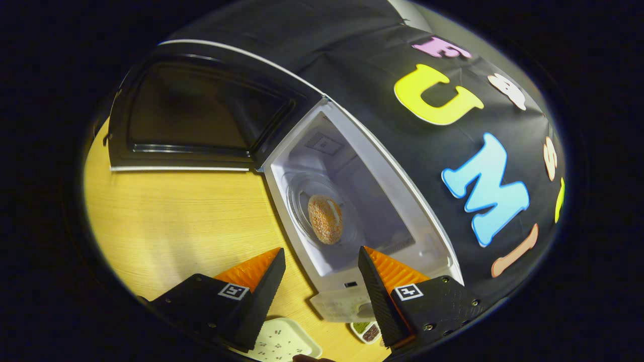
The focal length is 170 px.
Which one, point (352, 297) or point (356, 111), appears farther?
point (356, 111)

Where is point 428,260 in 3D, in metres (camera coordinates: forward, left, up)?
(0.121, -0.110, -0.090)

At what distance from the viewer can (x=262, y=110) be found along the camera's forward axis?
0.221 m

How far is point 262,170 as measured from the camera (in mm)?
348

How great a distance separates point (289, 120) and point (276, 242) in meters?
0.257

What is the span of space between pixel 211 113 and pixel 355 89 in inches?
22.41

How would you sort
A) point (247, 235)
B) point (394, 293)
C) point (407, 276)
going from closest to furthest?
point (394, 293) → point (407, 276) → point (247, 235)

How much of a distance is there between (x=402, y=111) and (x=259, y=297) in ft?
2.112

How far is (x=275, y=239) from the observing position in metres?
0.273

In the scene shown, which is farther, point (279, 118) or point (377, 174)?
point (279, 118)

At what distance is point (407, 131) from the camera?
0.473 m

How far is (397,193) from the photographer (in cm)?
16.7

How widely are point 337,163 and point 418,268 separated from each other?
1.252 feet

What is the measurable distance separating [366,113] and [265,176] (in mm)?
455

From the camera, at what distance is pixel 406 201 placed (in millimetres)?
159

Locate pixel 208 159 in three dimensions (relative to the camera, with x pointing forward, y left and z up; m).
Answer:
(0.235, 0.207, 0.050)

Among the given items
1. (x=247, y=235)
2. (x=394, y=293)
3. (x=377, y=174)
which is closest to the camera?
(x=394, y=293)

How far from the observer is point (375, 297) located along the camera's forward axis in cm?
7.9

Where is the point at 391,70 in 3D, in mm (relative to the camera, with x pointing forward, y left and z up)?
(459, -285, 534)

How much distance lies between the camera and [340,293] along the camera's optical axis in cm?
17.5

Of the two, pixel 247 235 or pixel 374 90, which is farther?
pixel 374 90

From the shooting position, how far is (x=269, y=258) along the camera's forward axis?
0.122 metres

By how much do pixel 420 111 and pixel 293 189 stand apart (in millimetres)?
520
